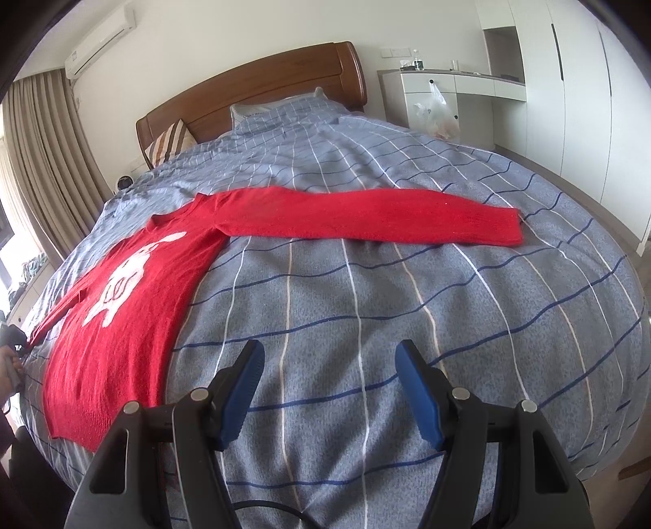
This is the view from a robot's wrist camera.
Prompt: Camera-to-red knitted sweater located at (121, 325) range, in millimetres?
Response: 196

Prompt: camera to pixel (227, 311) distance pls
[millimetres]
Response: 185

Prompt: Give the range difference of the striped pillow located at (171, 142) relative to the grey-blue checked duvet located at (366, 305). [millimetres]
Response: 1220

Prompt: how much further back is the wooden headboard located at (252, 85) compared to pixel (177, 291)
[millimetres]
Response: 1101

